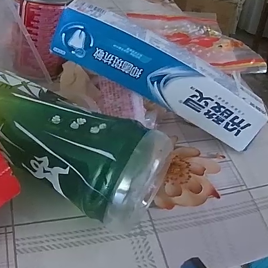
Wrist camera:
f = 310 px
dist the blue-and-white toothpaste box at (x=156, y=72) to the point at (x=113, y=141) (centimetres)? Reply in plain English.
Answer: 10 centimetres
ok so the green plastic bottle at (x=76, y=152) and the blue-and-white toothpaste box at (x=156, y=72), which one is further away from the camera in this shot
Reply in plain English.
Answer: The farther one is the blue-and-white toothpaste box.
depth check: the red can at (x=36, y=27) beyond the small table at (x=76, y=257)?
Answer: yep
